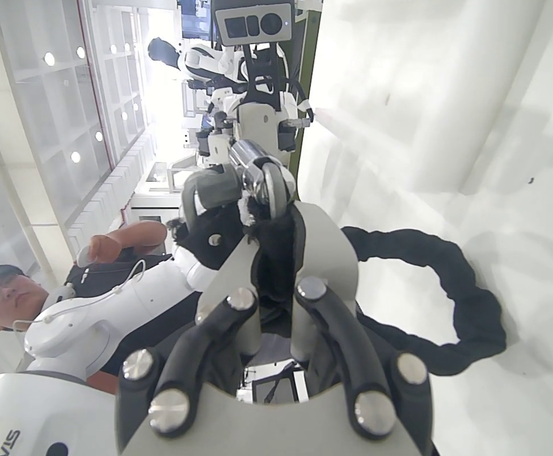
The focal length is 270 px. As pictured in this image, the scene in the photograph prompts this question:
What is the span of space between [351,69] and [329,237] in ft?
1.156

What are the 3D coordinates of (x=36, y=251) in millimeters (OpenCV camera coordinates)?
(-3988, 397, 4302)

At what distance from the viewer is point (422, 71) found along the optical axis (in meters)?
0.239

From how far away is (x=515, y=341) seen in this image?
0.585ft

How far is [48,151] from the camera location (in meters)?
4.259

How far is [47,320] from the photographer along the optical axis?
452 millimetres

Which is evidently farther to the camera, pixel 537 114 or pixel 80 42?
pixel 80 42

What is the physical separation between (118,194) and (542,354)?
6679 mm

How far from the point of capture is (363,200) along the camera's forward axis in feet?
1.226

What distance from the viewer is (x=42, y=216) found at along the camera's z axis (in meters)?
4.084

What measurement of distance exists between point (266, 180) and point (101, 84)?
679.9cm

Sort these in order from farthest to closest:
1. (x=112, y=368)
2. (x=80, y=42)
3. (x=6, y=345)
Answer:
(x=80, y=42), (x=6, y=345), (x=112, y=368)

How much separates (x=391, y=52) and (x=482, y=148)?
151 mm

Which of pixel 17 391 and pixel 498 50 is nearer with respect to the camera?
pixel 498 50

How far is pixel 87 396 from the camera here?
35.5cm

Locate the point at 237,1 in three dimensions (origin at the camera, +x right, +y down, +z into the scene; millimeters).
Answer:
(-31, -178, 207)

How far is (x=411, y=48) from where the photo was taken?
0.820ft

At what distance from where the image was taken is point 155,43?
1.962 meters

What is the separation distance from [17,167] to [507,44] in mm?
5292

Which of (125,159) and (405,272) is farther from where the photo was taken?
(125,159)

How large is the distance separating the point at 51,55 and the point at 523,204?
244.88 inches

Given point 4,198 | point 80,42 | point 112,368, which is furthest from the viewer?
point 80,42

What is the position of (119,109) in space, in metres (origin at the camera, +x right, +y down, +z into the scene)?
(-3.386, -2.563, 5.745)
